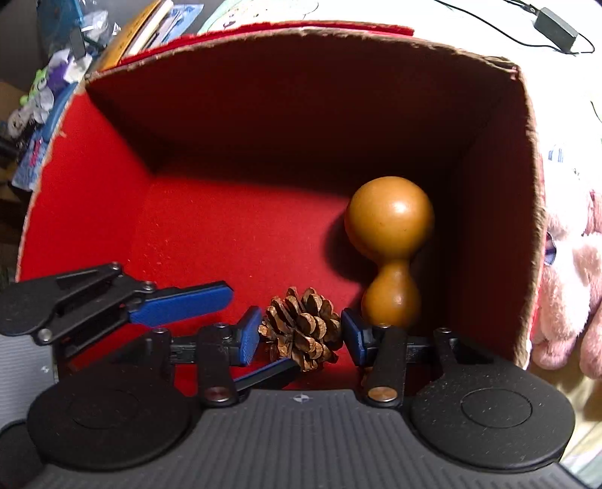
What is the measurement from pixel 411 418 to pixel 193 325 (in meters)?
0.21

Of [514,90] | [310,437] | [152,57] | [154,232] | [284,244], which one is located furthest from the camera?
[154,232]

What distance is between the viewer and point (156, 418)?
0.141 feet

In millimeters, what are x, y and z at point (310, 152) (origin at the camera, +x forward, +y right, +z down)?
(214, 6, -72)

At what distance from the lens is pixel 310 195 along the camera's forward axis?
218 millimetres

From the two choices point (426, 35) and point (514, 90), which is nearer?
point (514, 90)

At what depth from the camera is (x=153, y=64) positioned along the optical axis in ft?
0.43

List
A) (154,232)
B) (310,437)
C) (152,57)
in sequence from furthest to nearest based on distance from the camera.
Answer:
1. (154,232)
2. (152,57)
3. (310,437)

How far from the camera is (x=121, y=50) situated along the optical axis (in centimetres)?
29.4

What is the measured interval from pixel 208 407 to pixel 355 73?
0.15 m

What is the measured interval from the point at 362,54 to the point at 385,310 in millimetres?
136

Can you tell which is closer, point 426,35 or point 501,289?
point 501,289

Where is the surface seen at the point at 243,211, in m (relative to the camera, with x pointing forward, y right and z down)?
(0.229, -0.049, -0.027)

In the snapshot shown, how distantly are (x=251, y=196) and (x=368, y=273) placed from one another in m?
0.11

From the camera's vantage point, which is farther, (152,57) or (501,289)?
(152,57)

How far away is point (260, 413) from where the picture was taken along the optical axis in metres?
0.05

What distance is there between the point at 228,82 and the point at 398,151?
124 mm

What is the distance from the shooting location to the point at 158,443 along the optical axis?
0.04 metres

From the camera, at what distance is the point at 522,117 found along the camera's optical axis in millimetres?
86

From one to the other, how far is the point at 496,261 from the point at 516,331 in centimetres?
4.1

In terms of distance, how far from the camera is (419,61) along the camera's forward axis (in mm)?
104

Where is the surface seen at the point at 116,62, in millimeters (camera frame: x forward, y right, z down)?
(287, -281, -275)

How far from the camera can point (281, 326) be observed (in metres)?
0.14
